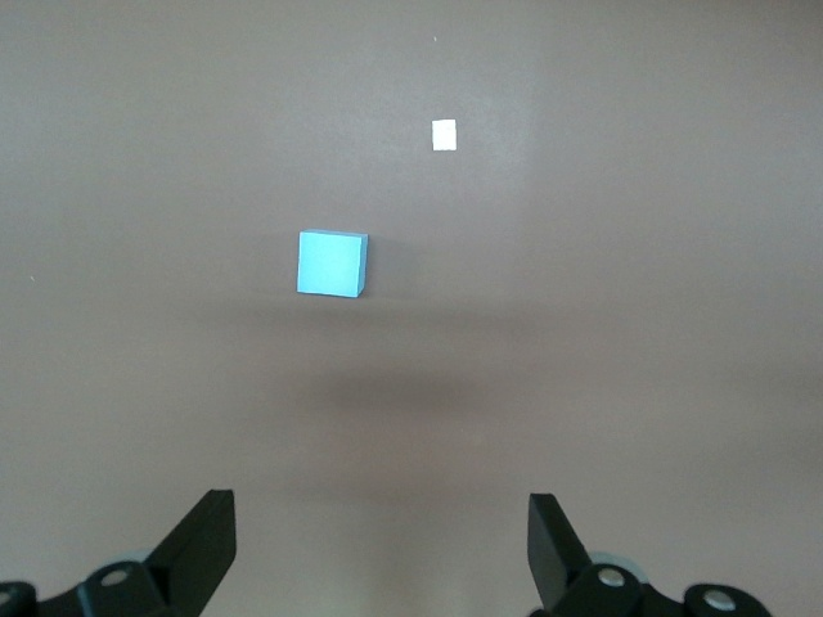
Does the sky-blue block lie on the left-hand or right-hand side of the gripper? That's left.
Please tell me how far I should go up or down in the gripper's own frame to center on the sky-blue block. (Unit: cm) It's 8.3 cm up.
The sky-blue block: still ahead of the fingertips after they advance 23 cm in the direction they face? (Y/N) Y
